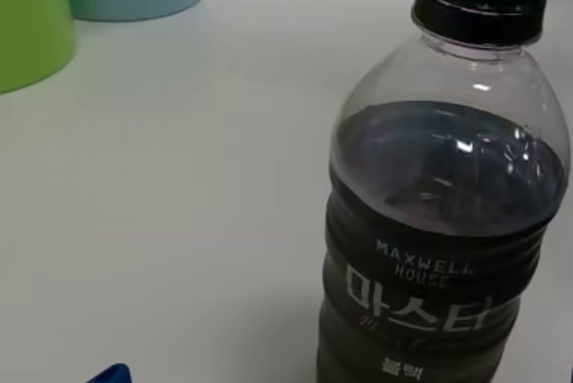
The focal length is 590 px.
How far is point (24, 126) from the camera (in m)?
0.383
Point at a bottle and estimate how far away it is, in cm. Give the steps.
Location: (444, 223)
Endpoints: (330, 181), (562, 197)
Span in the image = √((562 − 330)² + (197 − 181)²) = 233 px
Physical span ≈ 6.4 cm
Distance = focal length × physical span ÷ span in the image = 590 × 6.4 ÷ 233 = 16.2 cm
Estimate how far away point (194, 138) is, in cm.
38.2
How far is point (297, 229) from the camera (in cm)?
31.9
